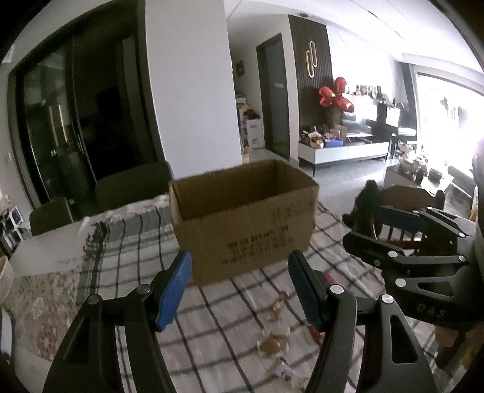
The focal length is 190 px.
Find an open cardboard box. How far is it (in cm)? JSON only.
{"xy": [245, 218], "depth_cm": 25.3}
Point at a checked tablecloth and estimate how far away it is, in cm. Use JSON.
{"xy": [229, 326], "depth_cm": 24.2}
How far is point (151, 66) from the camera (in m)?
0.902
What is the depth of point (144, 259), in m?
0.376
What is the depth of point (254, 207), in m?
0.250
